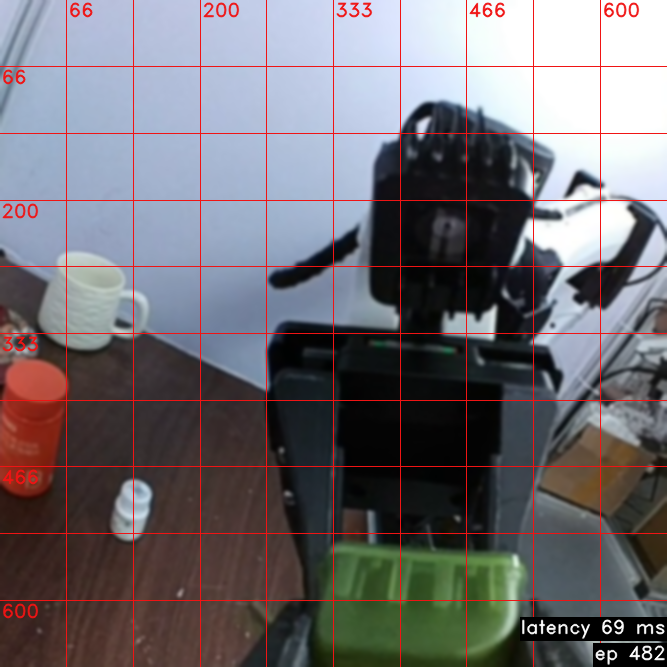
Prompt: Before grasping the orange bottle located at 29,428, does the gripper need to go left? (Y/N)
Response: Y

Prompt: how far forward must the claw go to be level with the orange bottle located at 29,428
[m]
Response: 0.192 meters

